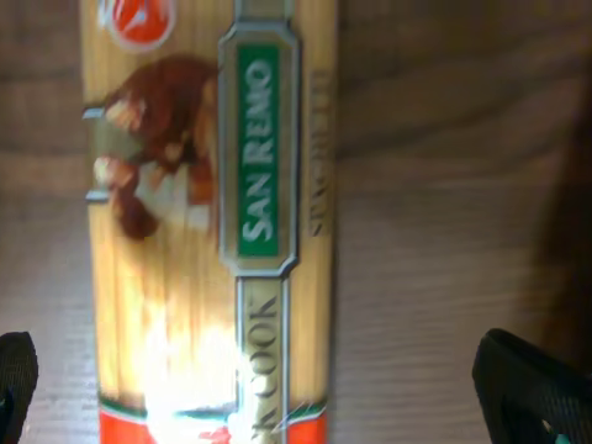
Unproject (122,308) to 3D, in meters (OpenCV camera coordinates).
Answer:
(-0.060, 0.030, 0.133)

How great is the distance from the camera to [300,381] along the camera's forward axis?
0.456 ft

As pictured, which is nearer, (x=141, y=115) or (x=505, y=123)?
(x=141, y=115)

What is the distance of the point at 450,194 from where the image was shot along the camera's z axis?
159 mm

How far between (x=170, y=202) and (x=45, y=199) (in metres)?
0.068

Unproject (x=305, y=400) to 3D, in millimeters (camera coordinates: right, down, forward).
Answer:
(3, 63, 141)

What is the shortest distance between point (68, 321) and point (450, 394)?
162 mm

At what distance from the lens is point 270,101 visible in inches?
4.91

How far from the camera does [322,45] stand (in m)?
0.129

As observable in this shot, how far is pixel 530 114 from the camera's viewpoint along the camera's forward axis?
157 mm

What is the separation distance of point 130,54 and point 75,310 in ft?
0.348

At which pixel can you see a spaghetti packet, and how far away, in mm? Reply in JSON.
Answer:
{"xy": [196, 247], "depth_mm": 129}

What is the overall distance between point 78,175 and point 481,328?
17.3cm

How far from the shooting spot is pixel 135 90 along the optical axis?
0.398 feet

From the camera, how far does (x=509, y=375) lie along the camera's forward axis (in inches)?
3.30

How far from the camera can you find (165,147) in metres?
0.124

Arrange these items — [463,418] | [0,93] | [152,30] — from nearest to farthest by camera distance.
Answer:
[152,30]
[0,93]
[463,418]
